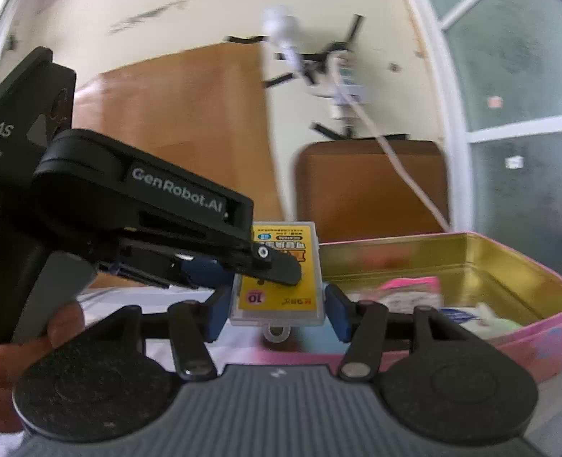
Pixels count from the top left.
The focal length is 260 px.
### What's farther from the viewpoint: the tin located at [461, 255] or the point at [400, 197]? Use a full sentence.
In terms of distance to the camera, between the tin located at [461, 255] and the point at [400, 197] the larger belongs to the point at [400, 197].

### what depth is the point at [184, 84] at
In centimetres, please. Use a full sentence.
The camera sees the point at [184, 84] at a depth of 50.9 centimetres.

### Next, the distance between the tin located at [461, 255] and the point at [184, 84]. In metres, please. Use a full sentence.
The 3D distance between the tin located at [461, 255] and the point at [184, 84] comes to 0.659 metres.

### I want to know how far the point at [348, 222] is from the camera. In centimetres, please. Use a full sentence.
From where the picture was taken, the point at [348, 222] is about 54.8 centimetres away.

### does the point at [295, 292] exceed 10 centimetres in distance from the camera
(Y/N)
Y

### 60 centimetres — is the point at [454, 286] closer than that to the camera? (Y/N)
Y

